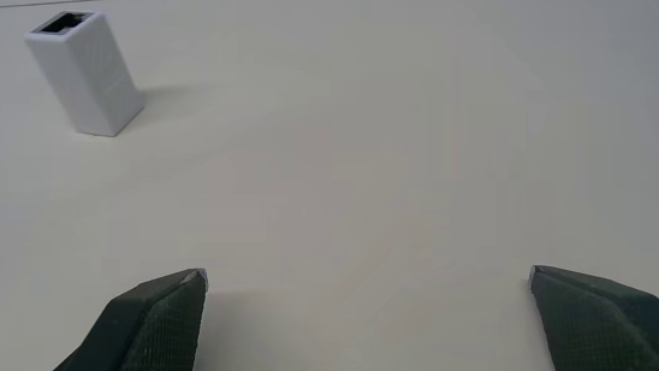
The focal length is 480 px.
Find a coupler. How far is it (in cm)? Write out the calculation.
Position in the image: (83, 74)
Opposite edges: (55, 93), (122, 55)
Span in the image = √((122 − 55)² + (93 − 55)²) = 77 px
True span ≈ 2.3 cm
Distance = focal length × true span / span in the image = 480 × 2.3 / 77 = 14.3 cm
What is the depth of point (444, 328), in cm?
10.0
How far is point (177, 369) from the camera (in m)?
0.08
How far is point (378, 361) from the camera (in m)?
0.10
